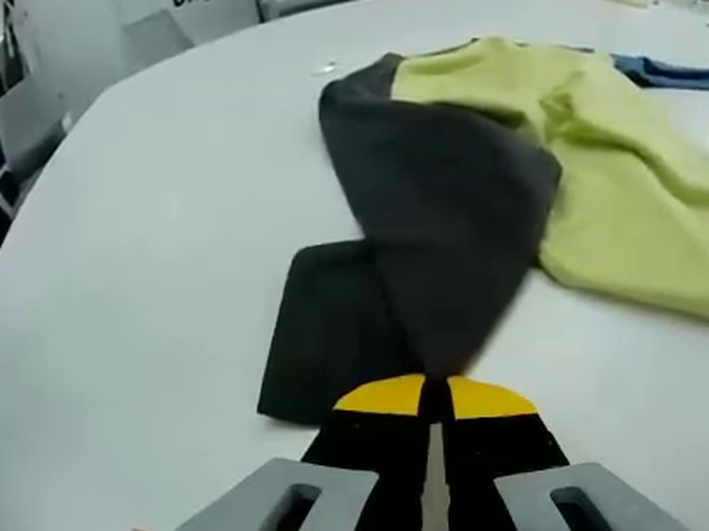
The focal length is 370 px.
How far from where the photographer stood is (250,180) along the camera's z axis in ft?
0.799

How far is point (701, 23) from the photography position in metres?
0.571

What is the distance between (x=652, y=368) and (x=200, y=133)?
385 mm

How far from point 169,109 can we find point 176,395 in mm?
407

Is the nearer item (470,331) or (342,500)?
(342,500)

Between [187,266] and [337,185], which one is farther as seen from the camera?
[337,185]

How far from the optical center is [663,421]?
0.291 feet

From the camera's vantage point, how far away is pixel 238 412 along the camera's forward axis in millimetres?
134

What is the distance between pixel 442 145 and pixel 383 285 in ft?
0.277

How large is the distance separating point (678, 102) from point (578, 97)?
7.03 inches

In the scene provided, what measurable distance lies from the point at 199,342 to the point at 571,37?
1.885 feet

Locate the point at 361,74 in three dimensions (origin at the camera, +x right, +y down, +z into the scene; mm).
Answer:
(0, -176, 311)

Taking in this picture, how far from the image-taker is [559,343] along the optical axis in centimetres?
12.3

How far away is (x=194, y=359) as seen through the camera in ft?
0.506

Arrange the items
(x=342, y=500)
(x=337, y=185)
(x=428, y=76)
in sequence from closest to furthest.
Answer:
(x=342, y=500) < (x=337, y=185) < (x=428, y=76)

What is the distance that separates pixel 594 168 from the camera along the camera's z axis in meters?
0.167

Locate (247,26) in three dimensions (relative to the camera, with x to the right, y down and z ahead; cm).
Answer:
(-82.1, -154.7, 203.6)

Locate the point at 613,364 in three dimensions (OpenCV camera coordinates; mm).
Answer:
(95, 42, 111)

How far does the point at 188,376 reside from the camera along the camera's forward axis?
0.149 m

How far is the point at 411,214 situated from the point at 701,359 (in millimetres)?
150

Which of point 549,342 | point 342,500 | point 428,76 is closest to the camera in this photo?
point 342,500

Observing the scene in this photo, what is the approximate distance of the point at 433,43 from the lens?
1.318ft

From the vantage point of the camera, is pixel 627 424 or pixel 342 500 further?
pixel 627 424
